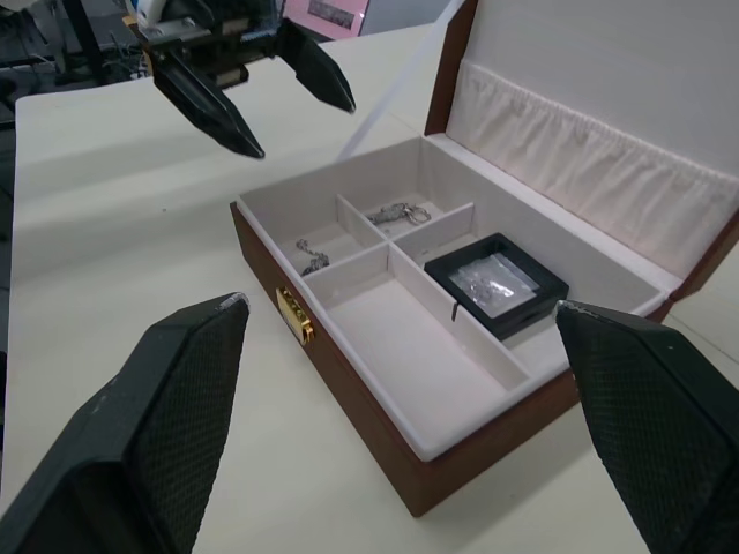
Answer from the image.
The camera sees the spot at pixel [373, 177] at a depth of 14.2 inches.
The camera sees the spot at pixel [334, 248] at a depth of 13.6 inches.
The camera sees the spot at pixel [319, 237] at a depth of 13.9 inches.
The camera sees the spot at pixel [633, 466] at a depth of 3.0 inches.
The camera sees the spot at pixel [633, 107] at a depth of 9.8 inches.
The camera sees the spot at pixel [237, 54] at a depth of 11.0 inches.
